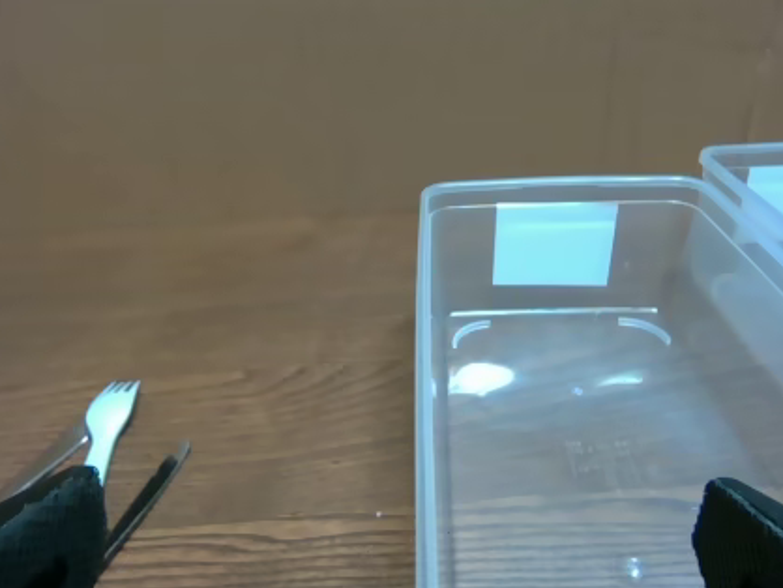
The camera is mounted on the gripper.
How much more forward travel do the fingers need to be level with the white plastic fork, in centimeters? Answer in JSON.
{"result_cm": 21.8}
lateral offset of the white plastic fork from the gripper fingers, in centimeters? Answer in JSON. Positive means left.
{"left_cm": 17.5}
